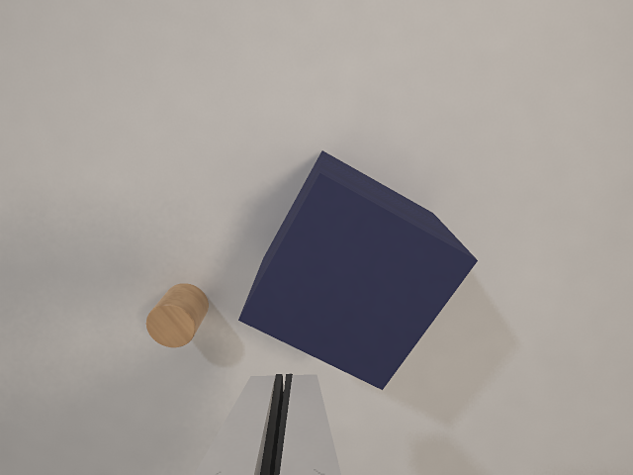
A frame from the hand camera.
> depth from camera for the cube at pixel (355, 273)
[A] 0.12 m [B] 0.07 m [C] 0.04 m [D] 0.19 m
A
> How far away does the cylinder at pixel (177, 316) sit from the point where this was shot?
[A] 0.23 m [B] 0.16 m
B
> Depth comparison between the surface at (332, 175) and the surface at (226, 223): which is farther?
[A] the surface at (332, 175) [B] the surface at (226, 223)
B
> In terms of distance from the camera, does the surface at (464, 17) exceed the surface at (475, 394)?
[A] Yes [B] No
B
